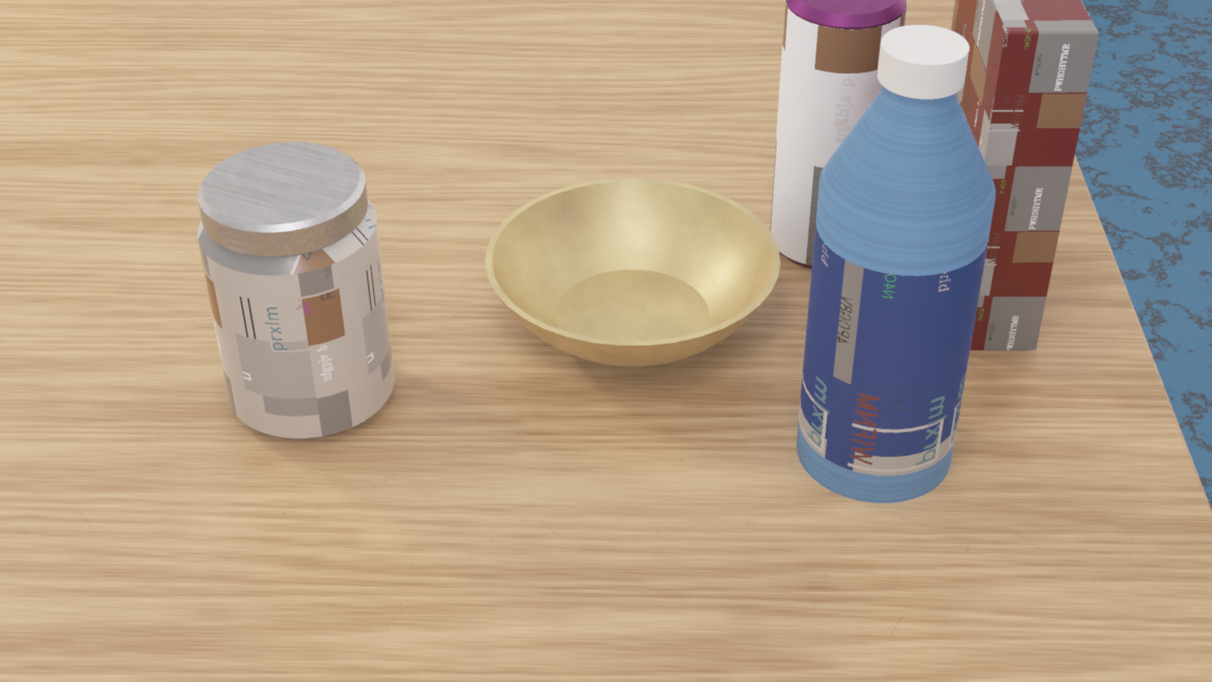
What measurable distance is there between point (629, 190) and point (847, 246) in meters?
0.207

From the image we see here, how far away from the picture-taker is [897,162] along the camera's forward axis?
561 mm

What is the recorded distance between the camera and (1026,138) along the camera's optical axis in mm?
653

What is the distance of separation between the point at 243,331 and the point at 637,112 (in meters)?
0.327

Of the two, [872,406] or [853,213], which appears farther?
[872,406]

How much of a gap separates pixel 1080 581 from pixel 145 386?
0.400 metres

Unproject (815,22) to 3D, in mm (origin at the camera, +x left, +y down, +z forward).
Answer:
(-91, -138, 693)

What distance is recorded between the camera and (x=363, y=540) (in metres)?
0.628

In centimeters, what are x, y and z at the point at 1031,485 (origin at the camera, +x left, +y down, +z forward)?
(-17.2, 5.8, 65.0)

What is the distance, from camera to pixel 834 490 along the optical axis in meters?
0.647

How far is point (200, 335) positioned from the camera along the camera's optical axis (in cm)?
73.3

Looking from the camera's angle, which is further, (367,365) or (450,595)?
(367,365)

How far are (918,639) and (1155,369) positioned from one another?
0.203 m

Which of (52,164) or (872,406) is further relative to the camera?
(52,164)

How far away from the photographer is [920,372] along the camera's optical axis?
60.3cm

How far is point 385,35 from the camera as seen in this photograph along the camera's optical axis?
0.970 m

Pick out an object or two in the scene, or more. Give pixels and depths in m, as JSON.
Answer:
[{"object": "bottle", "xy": [895, 279], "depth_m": 0.577}, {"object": "bowl", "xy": [632, 269], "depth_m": 0.765}]

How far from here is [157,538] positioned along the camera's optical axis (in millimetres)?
629
